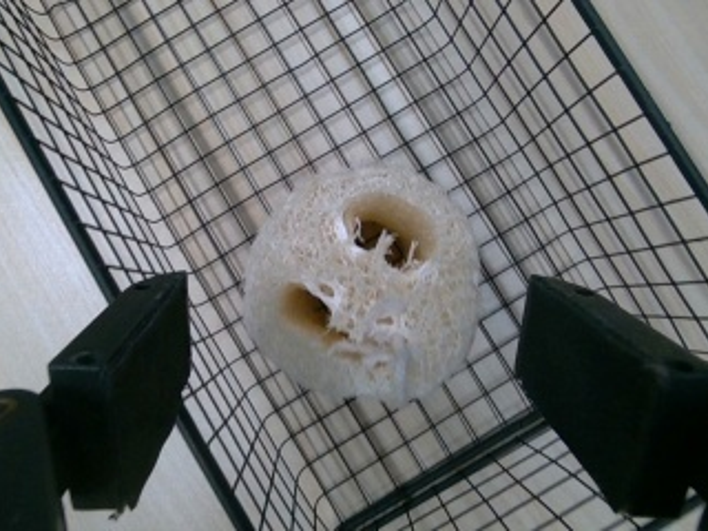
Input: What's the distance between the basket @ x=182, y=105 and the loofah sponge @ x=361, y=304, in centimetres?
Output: 13.2 cm
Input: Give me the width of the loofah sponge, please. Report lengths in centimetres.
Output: 5.7 cm
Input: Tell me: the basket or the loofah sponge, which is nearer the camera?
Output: the loofah sponge
